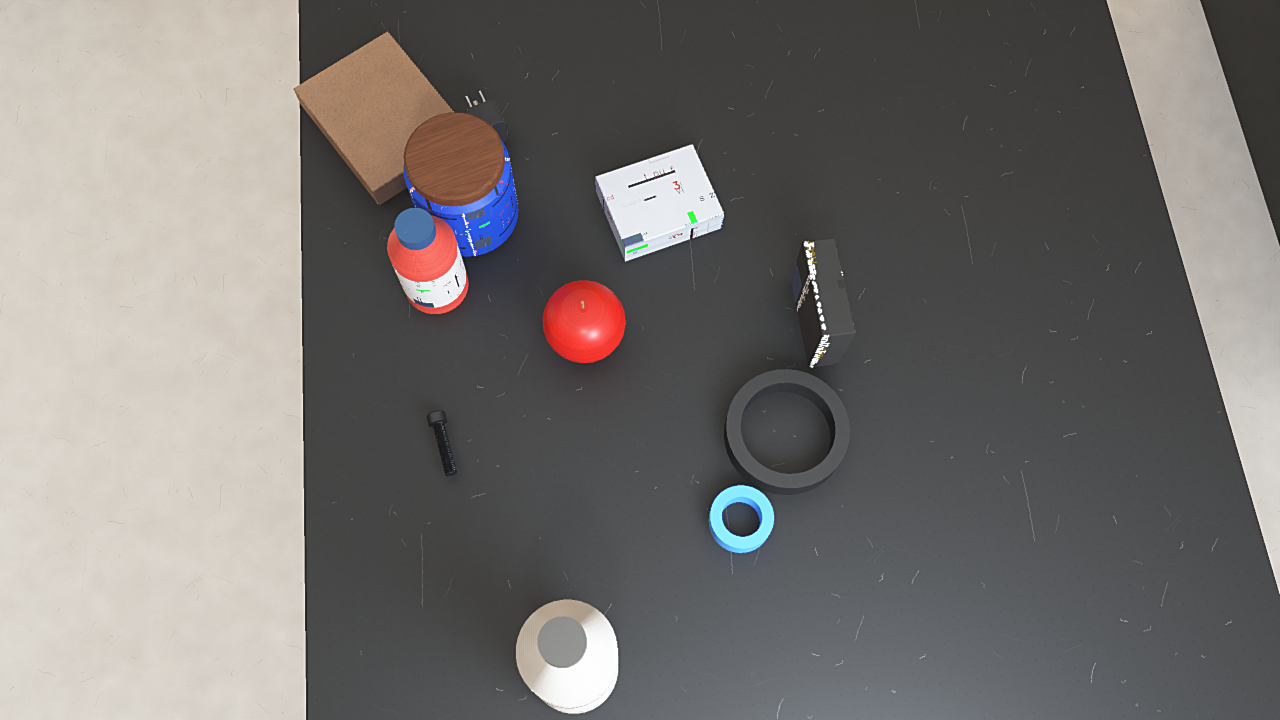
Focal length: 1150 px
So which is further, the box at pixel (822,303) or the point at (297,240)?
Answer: the point at (297,240)
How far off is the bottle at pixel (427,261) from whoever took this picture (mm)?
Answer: 895 mm
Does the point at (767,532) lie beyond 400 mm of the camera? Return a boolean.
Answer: true
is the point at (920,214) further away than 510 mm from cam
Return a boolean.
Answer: true
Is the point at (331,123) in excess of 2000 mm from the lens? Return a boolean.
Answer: false
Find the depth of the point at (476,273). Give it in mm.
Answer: 989 mm
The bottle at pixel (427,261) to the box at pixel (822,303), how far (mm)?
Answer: 310 mm
